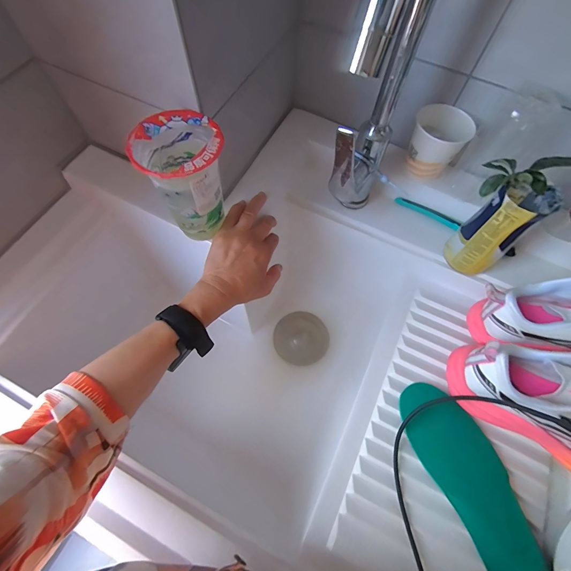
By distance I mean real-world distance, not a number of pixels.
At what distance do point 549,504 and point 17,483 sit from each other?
0.538 metres

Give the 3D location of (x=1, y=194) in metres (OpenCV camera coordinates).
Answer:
(-0.344, -0.110, 0.388)

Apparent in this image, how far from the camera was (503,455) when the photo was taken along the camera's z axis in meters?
0.391

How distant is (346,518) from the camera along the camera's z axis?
35.8cm

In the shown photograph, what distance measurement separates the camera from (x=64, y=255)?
1.474ft

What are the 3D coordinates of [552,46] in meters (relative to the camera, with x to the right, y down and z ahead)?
(0.302, -0.270, 0.361)

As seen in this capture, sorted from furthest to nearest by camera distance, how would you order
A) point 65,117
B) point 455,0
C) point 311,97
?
point 311,97
point 65,117
point 455,0

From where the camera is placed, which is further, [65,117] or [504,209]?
[65,117]

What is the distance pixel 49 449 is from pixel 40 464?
16mm

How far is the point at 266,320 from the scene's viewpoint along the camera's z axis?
0.660 metres

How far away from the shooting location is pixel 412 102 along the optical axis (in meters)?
0.449

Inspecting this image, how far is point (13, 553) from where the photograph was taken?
203 millimetres

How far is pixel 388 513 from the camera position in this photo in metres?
0.358

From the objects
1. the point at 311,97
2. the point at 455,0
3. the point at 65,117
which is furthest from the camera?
the point at 311,97

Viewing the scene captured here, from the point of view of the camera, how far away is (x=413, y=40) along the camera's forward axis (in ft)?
1.023

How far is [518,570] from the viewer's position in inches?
13.47

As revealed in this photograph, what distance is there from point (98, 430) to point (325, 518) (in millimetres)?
261

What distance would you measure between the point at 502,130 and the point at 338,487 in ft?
1.590

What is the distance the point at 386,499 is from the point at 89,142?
0.630 meters

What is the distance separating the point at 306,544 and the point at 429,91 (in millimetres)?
579

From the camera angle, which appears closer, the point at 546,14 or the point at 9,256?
the point at 546,14

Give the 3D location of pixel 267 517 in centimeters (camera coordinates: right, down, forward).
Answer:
(-2.5, 32.2, 44.5)
